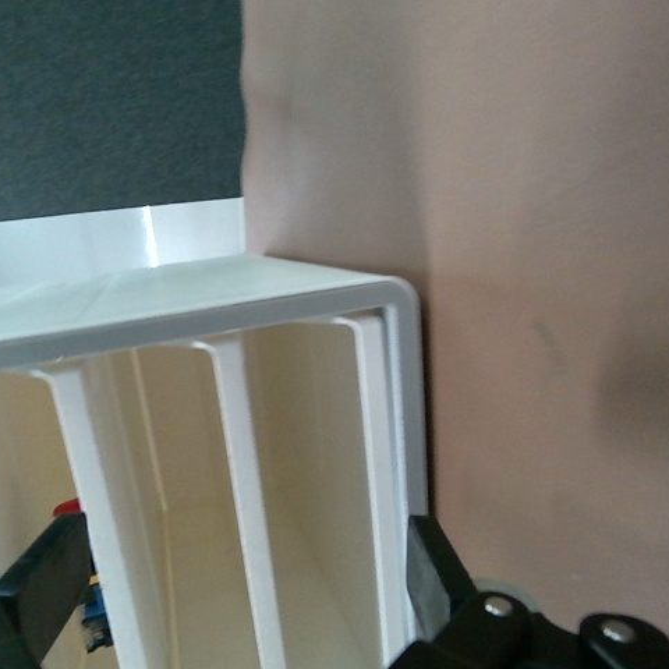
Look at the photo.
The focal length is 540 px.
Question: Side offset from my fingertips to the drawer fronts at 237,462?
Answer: Left 9 mm

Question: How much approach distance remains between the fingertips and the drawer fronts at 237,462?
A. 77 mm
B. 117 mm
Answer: A.

